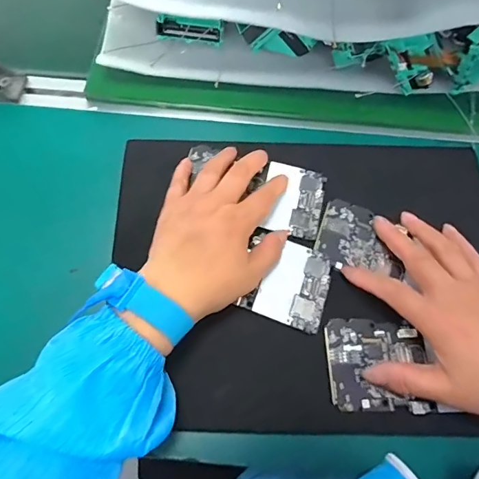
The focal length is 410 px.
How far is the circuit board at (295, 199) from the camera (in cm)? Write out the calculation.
Opposite edges: (302, 168), (291, 235)
Actual size ~ 6.2 cm
Size in pixels = sqrt((302 - 291)**2 + (235 - 168)**2) = 68 px
Distance = focal length * actual size / size in pixels = 410 * 6.2 / 68 = 37.4 cm
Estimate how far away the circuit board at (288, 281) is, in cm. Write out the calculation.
Opposite edges: (238, 300), (317, 331)
Actual size ~ 7.2 cm
Size in pixels = sqrt((317 - 238)**2 + (331 - 300)**2) = 85 px
Distance = focal length * actual size / size in pixels = 410 * 7.2 / 85 = 34.7 cm
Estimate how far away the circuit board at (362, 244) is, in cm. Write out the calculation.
Opposite edges: (315, 242), (404, 269)
Actual size ~ 8.3 cm
Size in pixels = sqrt((404 - 315)**2 + (269 - 242)**2) = 93 px
Distance = focal length * actual size / size in pixels = 410 * 8.3 / 93 = 36.6 cm
